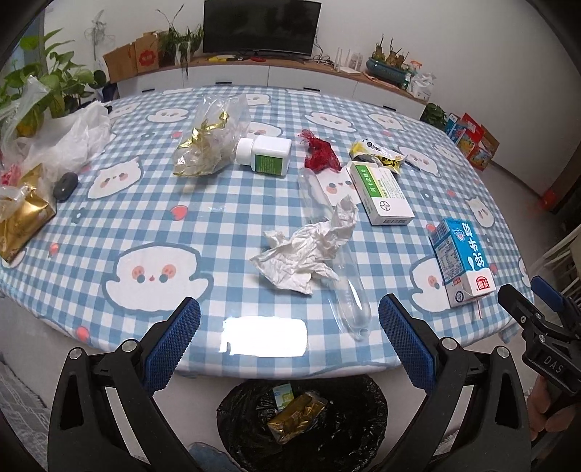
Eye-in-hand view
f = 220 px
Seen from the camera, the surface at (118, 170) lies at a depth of 0.264 m.
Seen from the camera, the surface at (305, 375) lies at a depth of 0.168 m.
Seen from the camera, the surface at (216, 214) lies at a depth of 0.243 m.
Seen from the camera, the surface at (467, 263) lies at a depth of 0.203 m.
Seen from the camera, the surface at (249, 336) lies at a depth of 0.178 m.
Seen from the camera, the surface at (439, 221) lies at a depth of 0.293 m.
